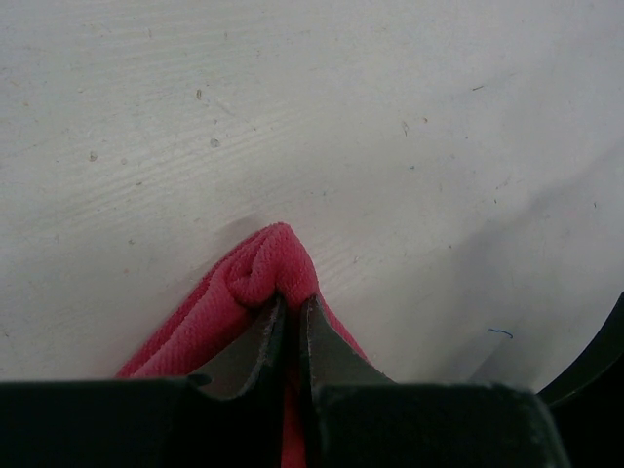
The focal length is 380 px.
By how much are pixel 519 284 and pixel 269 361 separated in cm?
20.3

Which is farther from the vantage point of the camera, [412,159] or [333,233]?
[412,159]

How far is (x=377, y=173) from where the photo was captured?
183mm

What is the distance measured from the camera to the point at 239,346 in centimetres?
9.2

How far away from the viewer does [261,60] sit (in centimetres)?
15.5

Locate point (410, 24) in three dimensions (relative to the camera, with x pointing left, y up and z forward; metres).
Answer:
(-0.048, 0.109, 0.194)

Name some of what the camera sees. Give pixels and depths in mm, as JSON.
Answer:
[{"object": "red cloth", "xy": [263, 268], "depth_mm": 134}]

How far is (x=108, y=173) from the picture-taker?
12.9 cm

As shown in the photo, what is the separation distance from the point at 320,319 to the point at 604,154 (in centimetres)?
28.9

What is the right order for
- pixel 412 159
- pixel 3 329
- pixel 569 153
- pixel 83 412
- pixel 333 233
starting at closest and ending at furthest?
pixel 83 412
pixel 3 329
pixel 333 233
pixel 412 159
pixel 569 153

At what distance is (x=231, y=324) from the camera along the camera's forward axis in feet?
0.432

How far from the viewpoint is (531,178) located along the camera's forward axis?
0.242 metres

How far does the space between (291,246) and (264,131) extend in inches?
1.97

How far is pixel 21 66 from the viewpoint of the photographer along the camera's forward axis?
0.386 ft

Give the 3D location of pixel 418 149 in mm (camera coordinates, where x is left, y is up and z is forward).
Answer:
(-52, 45, 195)

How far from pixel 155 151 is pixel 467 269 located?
169 millimetres

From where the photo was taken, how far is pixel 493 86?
0.225 meters

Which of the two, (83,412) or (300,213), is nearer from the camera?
(83,412)
